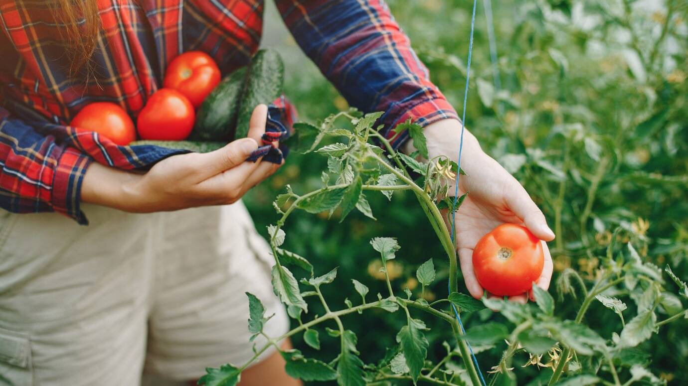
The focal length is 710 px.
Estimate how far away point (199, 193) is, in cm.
82.4
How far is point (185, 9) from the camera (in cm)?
89.4
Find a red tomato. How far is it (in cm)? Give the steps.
Pixel: (508, 260)
Opposite edges: (485, 289), (530, 231)
Span in pixels = √((530 - 485)² + (289 - 231)²) = 73 px
Real span ≈ 7.2 cm
Distance from the camera = focal length × real span / span in pixels = 710 × 7.2 / 73 = 70.0 cm
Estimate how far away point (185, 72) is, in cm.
90.9
